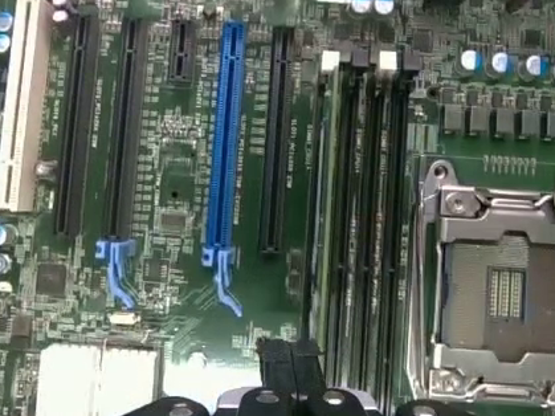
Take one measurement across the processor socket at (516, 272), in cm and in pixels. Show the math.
True size ≈ 8.2 cm
Endpoints: (508, 401), (522, 191)
Size in the image = √((522 - 508)² + (401 - 191)²) = 210 px
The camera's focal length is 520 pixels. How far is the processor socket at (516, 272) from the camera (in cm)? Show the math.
Depth = focal length × true size / size in the image = 520 × 8.2 / 210 = 20.3 cm
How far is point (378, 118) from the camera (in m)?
0.21
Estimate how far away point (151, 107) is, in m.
0.21
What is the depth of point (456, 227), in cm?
20.3
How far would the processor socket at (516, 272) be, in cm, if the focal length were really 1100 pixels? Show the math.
Depth = focal length × true size / size in the image = 1100 × 8.2 / 210 = 43.0 cm
